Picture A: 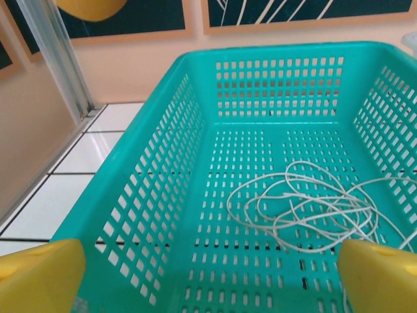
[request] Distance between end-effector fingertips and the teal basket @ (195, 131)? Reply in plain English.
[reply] From the end effector fingertips to the teal basket @ (195, 131) it is 24.5 centimeters.
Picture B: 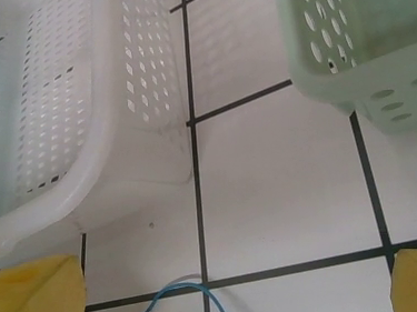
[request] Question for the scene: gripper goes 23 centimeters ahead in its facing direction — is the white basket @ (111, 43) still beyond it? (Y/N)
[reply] N.
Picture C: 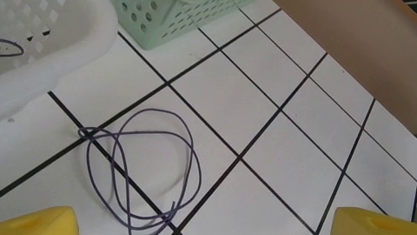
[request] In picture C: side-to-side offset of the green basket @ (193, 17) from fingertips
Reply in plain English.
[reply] The left/right gap between the gripper fingers and the green basket @ (193, 17) measures 1.0 centimeters left.
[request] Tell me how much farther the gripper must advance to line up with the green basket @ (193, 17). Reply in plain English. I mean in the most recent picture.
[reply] In the gripper's forward direction, the gap from the tips to the green basket @ (193, 17) measures 29.0 centimeters.
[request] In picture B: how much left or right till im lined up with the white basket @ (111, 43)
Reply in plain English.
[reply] Centering the tool tip on the white basket @ (111, 43) calls for a sideways translation of 5.1 centimeters left.
